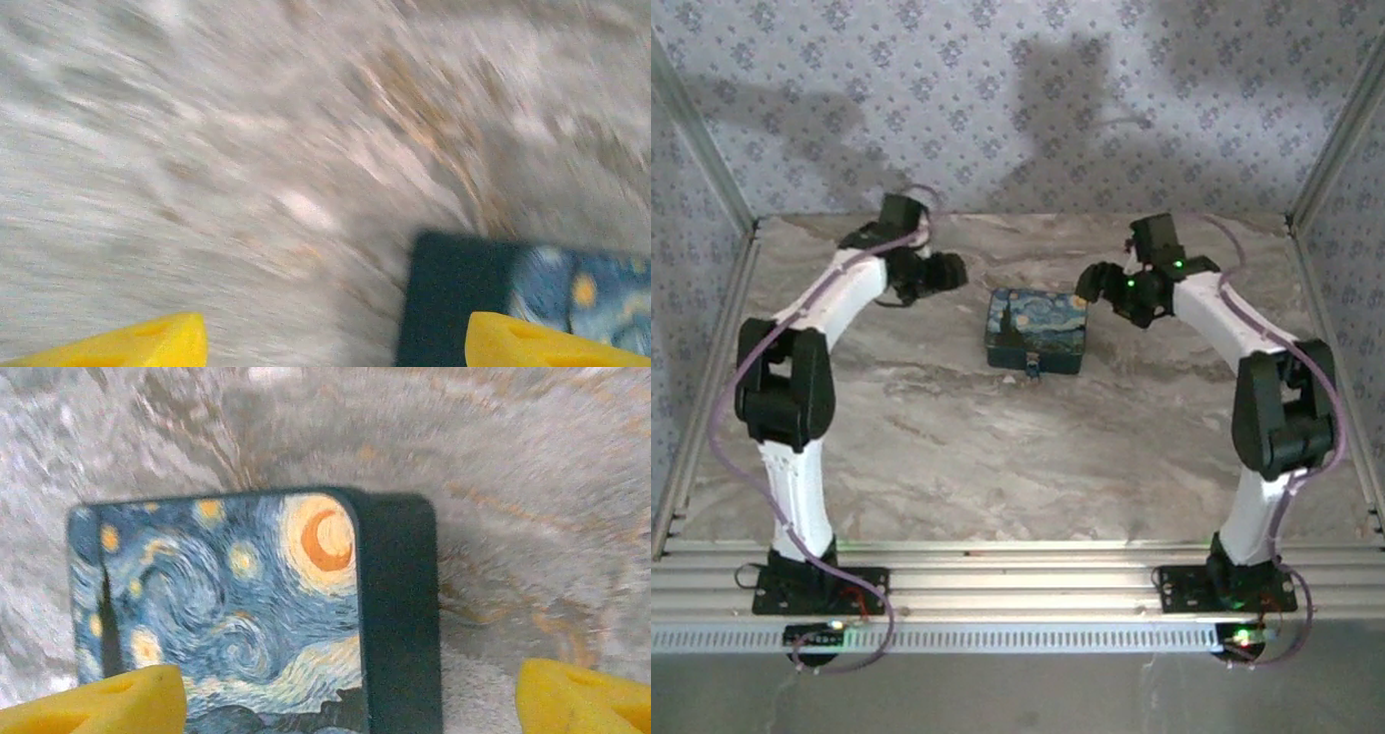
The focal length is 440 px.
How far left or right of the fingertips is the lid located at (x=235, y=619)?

Close to 4.3 centimetres to the left.

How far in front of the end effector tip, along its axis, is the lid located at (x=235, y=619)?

I'd say 6.3 centimetres.

